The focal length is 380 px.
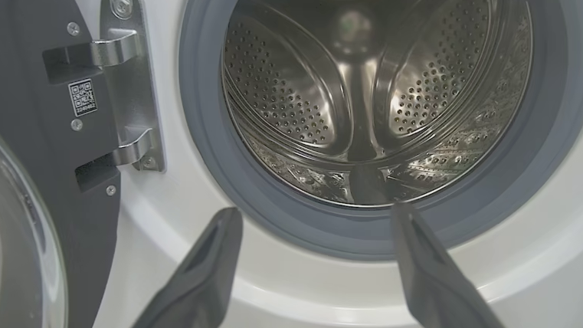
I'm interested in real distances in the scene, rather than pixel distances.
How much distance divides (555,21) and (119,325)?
0.48m

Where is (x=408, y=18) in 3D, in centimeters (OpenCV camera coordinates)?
(17.1, -21.2, 53.6)

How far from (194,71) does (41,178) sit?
0.378ft

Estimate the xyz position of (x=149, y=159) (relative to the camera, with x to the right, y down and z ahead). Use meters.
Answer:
(-0.113, -0.004, 0.319)

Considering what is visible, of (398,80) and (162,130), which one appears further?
(398,80)

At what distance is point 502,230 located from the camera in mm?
356

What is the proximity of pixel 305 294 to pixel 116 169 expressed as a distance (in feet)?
0.75

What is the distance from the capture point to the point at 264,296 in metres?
0.40

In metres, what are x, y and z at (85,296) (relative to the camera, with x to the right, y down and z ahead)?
(-0.146, 0.095, 0.287)

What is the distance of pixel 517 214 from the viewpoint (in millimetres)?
346

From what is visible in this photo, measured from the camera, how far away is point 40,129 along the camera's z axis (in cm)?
21.4

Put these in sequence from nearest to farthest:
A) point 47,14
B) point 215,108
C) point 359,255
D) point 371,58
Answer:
1. point 47,14
2. point 215,108
3. point 359,255
4. point 371,58

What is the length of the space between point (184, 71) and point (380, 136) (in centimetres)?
43.3

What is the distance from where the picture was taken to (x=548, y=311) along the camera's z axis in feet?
1.27

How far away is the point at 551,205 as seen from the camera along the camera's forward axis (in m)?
0.34

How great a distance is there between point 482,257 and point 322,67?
365 millimetres

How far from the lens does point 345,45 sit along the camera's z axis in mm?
586

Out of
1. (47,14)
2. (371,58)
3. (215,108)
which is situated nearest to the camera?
(47,14)

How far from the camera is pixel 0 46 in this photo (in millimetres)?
182

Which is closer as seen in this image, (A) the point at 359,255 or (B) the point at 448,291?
(B) the point at 448,291

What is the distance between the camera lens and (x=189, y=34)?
0.26 metres

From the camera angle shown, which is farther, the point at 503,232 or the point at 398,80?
the point at 398,80

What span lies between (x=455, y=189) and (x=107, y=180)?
0.31m
